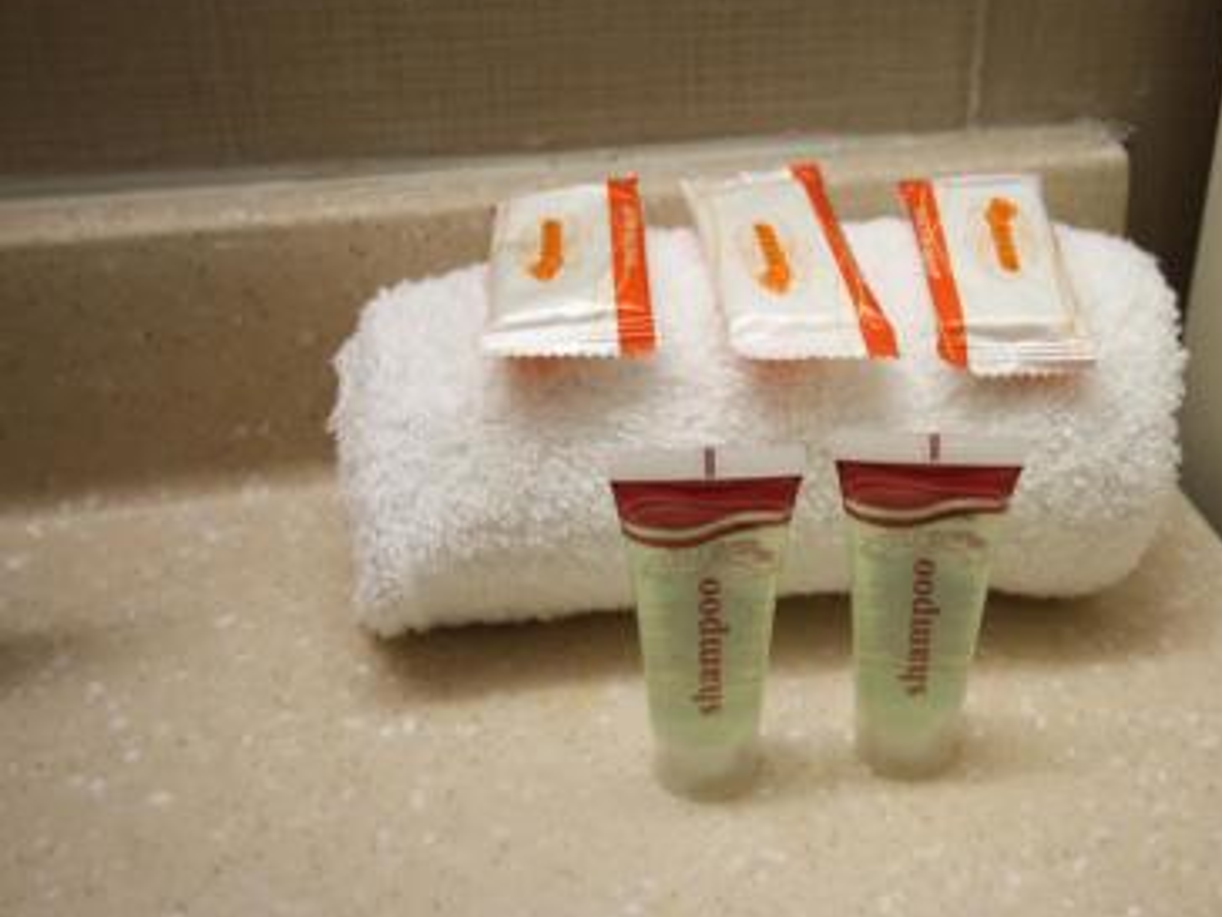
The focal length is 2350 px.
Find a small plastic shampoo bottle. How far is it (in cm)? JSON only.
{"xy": [706, 599], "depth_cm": 57.7}
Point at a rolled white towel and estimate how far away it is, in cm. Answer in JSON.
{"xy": [552, 434], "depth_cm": 60.9}
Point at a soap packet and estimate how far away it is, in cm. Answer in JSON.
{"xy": [787, 270], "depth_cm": 62.1}
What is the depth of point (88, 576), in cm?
67.0
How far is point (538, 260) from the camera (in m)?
0.618
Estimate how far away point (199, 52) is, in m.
0.649
